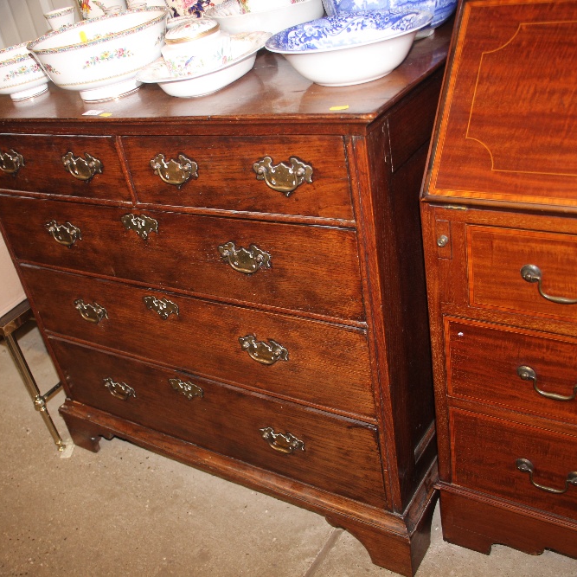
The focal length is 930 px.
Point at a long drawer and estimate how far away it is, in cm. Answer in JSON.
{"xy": [193, 253], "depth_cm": 212.4}
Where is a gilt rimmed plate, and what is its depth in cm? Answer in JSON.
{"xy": [211, 75], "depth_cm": 195.1}
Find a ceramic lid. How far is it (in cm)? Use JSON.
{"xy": [191, 30], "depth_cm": 194.6}
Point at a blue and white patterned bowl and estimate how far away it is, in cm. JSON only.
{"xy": [350, 45], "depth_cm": 172.9}
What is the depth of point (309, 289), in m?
1.975
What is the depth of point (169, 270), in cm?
220.9
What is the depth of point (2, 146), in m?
2.332
